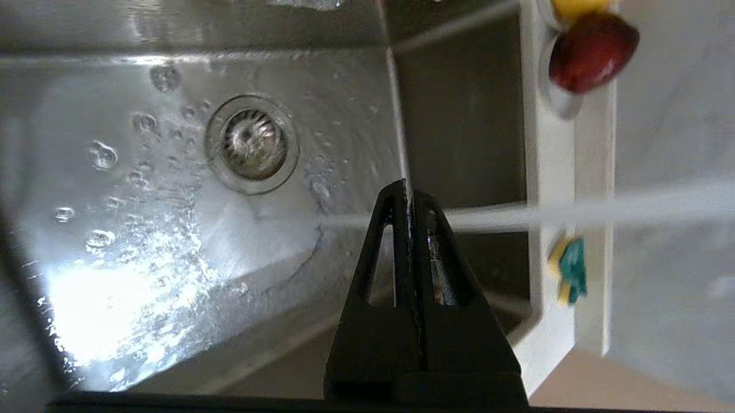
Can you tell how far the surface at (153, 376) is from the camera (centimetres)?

approx. 42cm

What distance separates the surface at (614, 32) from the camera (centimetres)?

approx. 41cm

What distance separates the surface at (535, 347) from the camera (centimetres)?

approx. 49cm

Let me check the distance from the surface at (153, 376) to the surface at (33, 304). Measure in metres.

approx. 0.14m

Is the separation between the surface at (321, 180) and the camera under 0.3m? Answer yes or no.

no

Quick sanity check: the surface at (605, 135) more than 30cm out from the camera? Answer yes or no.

yes

